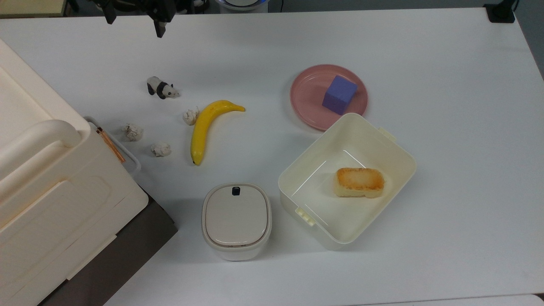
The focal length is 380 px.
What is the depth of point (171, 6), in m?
0.607
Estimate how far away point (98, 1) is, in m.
0.617
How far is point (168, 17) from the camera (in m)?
0.605
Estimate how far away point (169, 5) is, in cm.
59.8
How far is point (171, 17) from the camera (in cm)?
61.3
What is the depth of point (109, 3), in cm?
63.5
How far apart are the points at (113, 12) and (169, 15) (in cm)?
12.0
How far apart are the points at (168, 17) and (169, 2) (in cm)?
2.2
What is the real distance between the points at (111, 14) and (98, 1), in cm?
4.0
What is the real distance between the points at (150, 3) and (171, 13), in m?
0.034
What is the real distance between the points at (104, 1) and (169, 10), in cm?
10.2
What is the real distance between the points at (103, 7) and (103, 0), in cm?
1.8
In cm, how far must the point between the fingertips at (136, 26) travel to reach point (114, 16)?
4.2
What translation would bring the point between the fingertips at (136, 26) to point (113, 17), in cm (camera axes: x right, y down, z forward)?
-4.0, -1.5, -0.3
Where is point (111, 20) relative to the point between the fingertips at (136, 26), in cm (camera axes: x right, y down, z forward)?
-4.2, -0.9, -0.4
